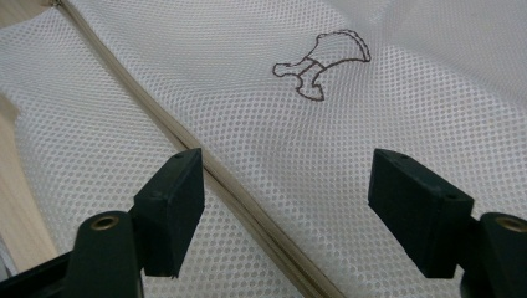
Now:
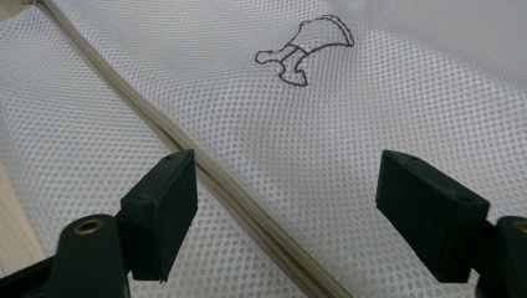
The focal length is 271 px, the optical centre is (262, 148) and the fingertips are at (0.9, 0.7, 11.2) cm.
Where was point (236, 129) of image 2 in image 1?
[253, 143]
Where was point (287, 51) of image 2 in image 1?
[305, 65]
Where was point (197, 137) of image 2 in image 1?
[214, 148]
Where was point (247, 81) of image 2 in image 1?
[265, 94]
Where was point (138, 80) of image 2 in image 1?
[156, 87]
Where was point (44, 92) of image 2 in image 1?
[63, 97]
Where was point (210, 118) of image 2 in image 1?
[228, 130]
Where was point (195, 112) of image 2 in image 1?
[213, 123]
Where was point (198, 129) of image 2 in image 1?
[215, 141]
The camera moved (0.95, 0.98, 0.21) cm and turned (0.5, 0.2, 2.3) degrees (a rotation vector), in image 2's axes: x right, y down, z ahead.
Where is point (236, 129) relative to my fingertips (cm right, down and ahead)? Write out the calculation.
Same point in image 1: (253, 143)
Lens distortion: small
Corrected for the turn = (253, 143) rotated by (-0.5, -0.2, -2.3) degrees = (252, 146)
Shift in y = 146 − 129 = 17 px
Pixels from centre = 146 − 148 = -2 px
Depth = (focal length × move down − pixels from centre × move ahead) / shift = (271 × 0.98 − (-2) × 0.21) / 17 = (265.58 − (-0.42)) / 17 = 266 / 17 = 15.6 cm
Right of the camera = (x − centre x) × depth / focal length = (236 − 262) × 15.6 / 271 = -1.5 cm
Down from the camera = (y − centre y) × depth / focal length = (129 − 148) × 15.6 / 271 = -1.1 cm
Offset = (right, down, depth) − fingertips = (-1.5, -1.1, 15.6) − (0.9, 0.7, 11.2) = (-2.4, -1.8, 4.4) cm
Between the fingers? no
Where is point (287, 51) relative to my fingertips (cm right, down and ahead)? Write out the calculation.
Same point in image 1: (305, 65)
Lens distortion: small
Corrected for the turn = (305, 65) rotated by (-0.5, -0.2, -2.3) degrees = (301, 66)
Shift in y = 66 − 51 = 15 px
Pixels from centre = 66 − 148 = -82 px
Depth = (focal length × move down − pixels from centre × move ahead) / shift = (271 × 0.98 − (-82) × 0.21) / 15 = (265.58 − (-17.22)) / 15 = 282.8 / 15 = 18.9 cm
Right of the camera = (x − centre x) × depth / focal length = (287 − 262) × 18.9 / 271 = 1.7 cm
Down from the camera = (y − centre y) × depth / focal length = (51 − 148) × 18.9 / 271 = -6.8 cm
Offset = (right, down, depth) − fingertips = (1.7, -6.8, 18.9) − (0.9, 0.7, 11.2) = (0.8, -7.5, 7.7) cm
Between the fingers? no
